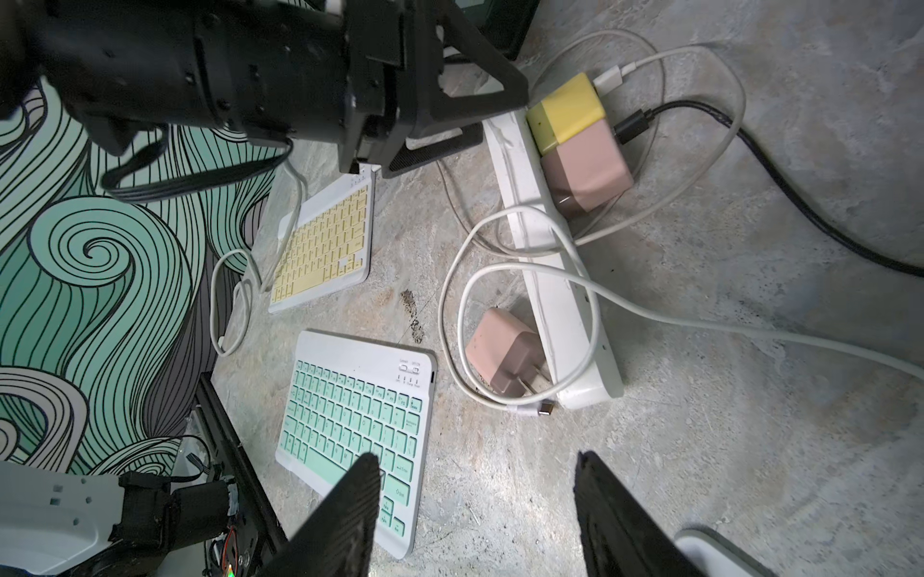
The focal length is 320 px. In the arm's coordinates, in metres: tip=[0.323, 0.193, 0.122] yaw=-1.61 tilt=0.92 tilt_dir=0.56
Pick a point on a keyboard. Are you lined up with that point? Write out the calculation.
Keyboard: pixel (361, 391)
Where the gripper would land if lowered straight down: (597, 424)
Error right in the image ≈ -0.230 m
Error up in the image ≈ 0.010 m
Image right, in the arm's axes = (cos(yaw), sin(yaw)) = (cos(-1.61), sin(-1.61)) = (-0.039, -0.999)
Image up, in the arm's axes = (-sin(yaw), cos(yaw)) = (0.999, -0.039)
Move = error right × image right + error up × image up = -0.230 × (-0.039, -0.999) + 0.010 × (0.999, -0.039) = (0.019, 0.229) m
Goal = tip + move = (0.323, 0.193) + (0.019, 0.229) = (0.342, 0.422) m
Length of the move = √(0.019² + 0.229²) = 0.230 m
Lined up (within 0.02 m)? 0.230 ≥ 0.02, so no
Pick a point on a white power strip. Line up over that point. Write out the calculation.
White power strip: pixel (559, 301)
Where the gripper would land if lowered straight down: (597, 424)
Error right in the image ≈ -0.001 m
Error up in the image ≈ 0.061 m
Image right, in the arm's axes = (cos(yaw), sin(yaw)) = (cos(-1.61), sin(-1.61)) = (-0.039, -0.999)
Image up, in the arm's axes = (-sin(yaw), cos(yaw)) = (0.999, -0.039)
Move = error right × image right + error up × image up = -0.001 × (-0.039, -0.999) + 0.061 × (0.999, -0.039) = (0.061, -0.001) m
Goal = tip + move = (0.323, 0.193) + (0.061, -0.001) = (0.384, 0.192) m
Length of the move = √(0.061² + (-0.001)²) = 0.061 m
Lined up before the move (within 0.02 m)? 0.061 ≥ 0.02, so no
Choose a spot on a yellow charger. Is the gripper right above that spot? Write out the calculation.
Yellow charger: pixel (569, 109)
Where the gripper would land if lowered straight down: (597, 424)
Error right in the image ≈ 0.006 m, after correcting for the viewing angle (in raw pixels, the point is left of the landing spot)
Error up in the image ≈ 0.183 m
Image right, in the arm's axes = (cos(yaw), sin(yaw)) = (cos(-1.61), sin(-1.61)) = (-0.039, -0.999)
Image up, in the arm's axes = (-sin(yaw), cos(yaw)) = (0.999, -0.039)
Move = error right × image right + error up × image up = 0.006 × (-0.039, -0.999) + 0.183 × (0.999, -0.039) = (0.183, -0.013) m
Goal = tip + move = (0.323, 0.193) + (0.183, -0.013) = (0.506, 0.180) m
Length of the move = √(0.183² + (-0.013)²) = 0.183 m
Lined up (within 0.02 m)? 0.183 ≥ 0.02, so no
